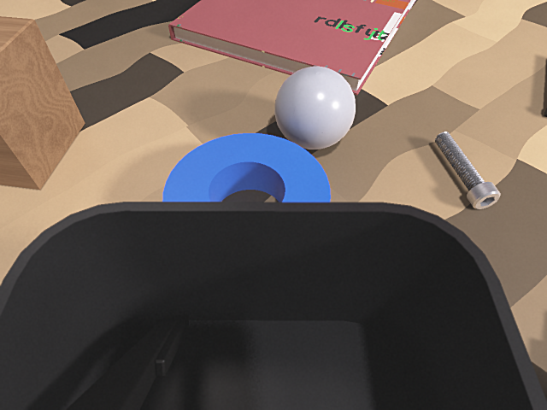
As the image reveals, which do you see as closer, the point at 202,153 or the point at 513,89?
the point at 202,153

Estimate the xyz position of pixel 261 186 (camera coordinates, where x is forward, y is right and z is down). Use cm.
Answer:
(18.5, -0.6, -0.9)

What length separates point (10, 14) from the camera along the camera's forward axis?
0.293 m

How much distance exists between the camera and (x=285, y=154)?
0.176 meters

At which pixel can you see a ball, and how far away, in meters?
(314, 108), 0.175 meters

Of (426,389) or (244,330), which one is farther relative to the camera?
(244,330)

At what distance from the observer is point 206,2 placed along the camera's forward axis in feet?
0.922

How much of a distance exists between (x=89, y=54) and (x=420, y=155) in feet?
0.721

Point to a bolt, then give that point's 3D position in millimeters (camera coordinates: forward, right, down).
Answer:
(467,173), at (183, 91, -15)

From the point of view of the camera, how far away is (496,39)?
0.891ft

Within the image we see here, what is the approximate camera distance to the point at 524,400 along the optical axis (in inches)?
2.69

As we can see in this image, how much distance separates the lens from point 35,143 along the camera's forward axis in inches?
7.08

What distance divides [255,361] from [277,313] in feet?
0.059

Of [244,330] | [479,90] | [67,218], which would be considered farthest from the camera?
[479,90]

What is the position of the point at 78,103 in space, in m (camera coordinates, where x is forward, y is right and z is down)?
(0.228, -0.114, -0.059)

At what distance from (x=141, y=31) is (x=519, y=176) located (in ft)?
0.840

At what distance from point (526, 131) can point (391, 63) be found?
9.0 centimetres

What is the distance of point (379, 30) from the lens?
257 mm

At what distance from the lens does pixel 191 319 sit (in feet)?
0.472
